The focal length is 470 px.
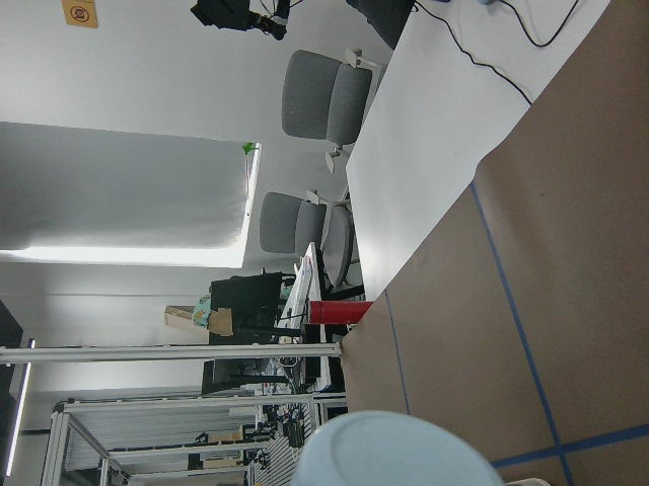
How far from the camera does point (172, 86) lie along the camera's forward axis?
9.285 ft

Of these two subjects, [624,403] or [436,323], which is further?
[436,323]

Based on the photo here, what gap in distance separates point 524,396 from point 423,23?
93.1 cm

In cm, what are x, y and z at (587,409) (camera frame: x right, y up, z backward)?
(28.7, -18.5, -51.3)

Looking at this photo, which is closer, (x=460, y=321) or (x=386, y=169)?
(x=460, y=321)

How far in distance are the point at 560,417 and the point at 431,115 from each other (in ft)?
2.484

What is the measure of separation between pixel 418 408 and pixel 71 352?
0.883 meters

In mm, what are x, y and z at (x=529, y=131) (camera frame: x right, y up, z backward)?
(269, 146, -617)

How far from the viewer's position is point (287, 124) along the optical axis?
2479 millimetres

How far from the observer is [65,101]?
9.288ft

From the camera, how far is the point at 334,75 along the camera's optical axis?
236.0cm

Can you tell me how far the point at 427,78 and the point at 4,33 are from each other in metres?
2.427

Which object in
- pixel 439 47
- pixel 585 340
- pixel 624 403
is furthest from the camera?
pixel 439 47

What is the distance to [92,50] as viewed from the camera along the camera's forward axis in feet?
8.444

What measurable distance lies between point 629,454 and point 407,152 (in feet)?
2.961

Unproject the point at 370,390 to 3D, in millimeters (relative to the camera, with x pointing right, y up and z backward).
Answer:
(110, -367, -1153)

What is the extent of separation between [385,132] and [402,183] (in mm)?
211

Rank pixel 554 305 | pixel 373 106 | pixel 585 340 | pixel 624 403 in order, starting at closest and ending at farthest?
pixel 624 403 < pixel 585 340 < pixel 554 305 < pixel 373 106

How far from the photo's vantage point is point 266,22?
1.133 meters

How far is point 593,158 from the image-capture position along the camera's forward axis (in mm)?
515

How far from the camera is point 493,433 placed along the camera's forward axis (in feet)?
2.218

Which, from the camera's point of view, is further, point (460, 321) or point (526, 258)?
point (460, 321)

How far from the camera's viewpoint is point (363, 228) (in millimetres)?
1548
